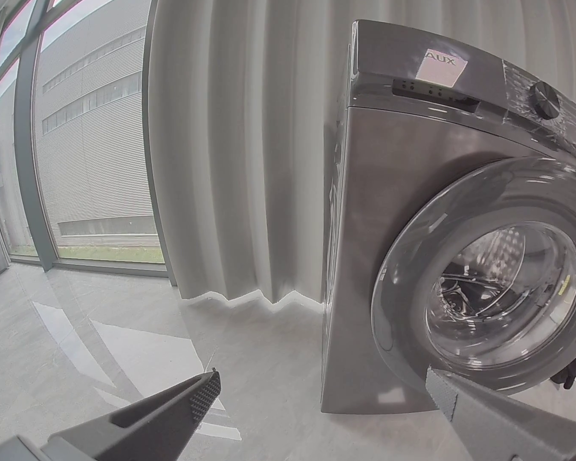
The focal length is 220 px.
Measured from the camera, the white curtain at (251, 149) is 81.1 cm away.
The spot at (450, 440) lies at roughly 34.1 cm from the camera.
From the camera's viewpoint, the farther of the spot at (425, 140) and the spot at (261, 259) is the spot at (261, 259).
Seen from the camera, the spot at (172, 291) lies at a depth of 111.6 cm.
The spot at (150, 169) appears at a camera distance of 92.8 cm.
The camera sees the spot at (199, 281) at a depth of 102.8 cm.
In this image, the depth of the spot at (263, 120) is roughly 74.1 cm.
